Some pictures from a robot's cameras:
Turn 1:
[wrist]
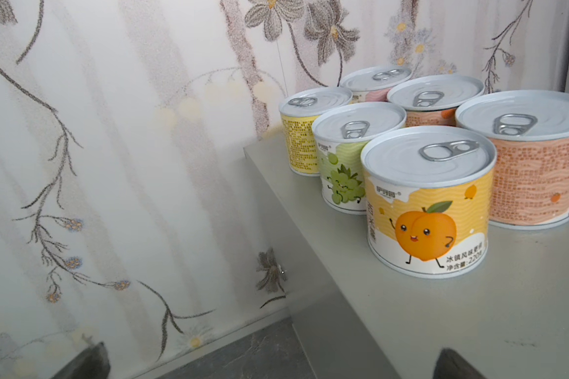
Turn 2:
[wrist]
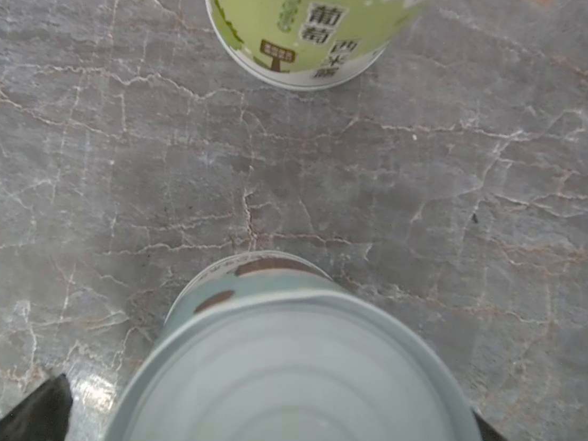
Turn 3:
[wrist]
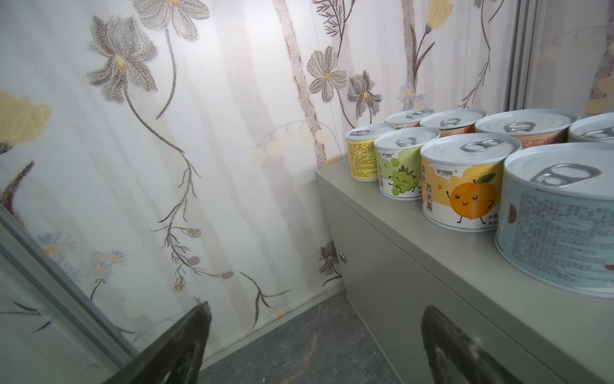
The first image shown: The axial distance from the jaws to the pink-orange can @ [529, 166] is 11.3 cm.
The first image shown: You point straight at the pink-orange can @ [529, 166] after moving 15.7 cm right and 0.2 cm up.
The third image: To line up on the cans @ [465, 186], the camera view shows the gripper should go up.
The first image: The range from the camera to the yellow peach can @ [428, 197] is 17.7 cm.
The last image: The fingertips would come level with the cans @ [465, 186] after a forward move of 9.5 cm.
